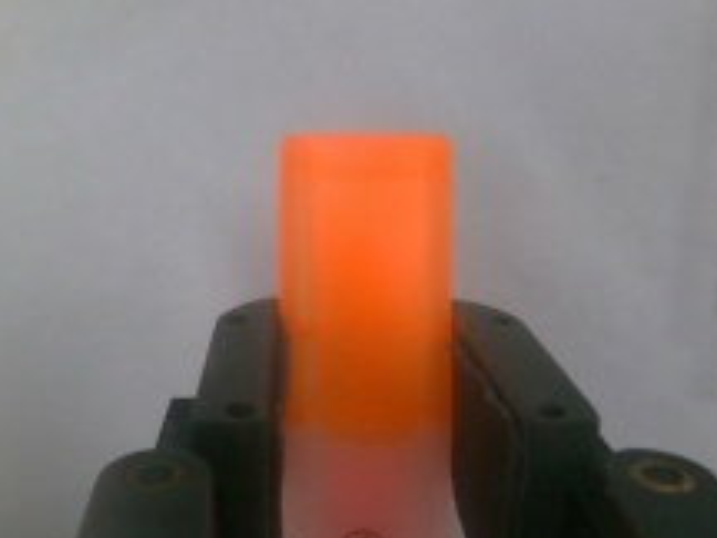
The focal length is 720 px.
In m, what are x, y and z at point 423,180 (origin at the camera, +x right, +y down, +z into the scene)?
(0.007, -0.010, 0.082)

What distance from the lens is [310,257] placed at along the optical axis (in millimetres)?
81

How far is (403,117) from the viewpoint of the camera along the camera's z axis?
0.150 meters

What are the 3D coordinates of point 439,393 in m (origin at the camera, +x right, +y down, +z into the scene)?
(0.009, 0.014, 0.084)

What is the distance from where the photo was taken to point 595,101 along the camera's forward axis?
0.152m

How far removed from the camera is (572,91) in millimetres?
153

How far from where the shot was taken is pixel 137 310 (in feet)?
0.455

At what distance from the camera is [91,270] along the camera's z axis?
14.1cm

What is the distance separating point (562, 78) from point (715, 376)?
6.6 centimetres

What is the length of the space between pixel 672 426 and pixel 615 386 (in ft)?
0.040

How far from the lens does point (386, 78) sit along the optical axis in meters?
0.152

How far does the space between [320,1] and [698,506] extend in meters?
0.128

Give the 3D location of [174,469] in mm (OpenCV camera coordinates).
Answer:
(-18, 19, 67)

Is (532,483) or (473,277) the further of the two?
(473,277)

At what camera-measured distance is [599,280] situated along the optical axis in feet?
0.470

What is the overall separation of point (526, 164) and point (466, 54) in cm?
2.6

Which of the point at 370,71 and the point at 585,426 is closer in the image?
the point at 585,426

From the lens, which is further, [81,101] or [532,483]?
[81,101]

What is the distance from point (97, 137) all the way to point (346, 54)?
54 millimetres

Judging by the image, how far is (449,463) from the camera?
84 mm

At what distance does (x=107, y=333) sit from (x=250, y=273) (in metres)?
0.030
